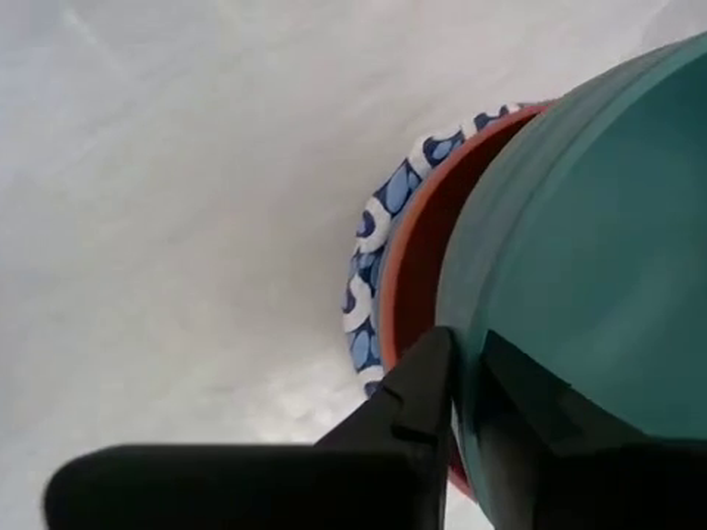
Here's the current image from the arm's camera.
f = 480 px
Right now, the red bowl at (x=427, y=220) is 3 inches from the gripper tips.
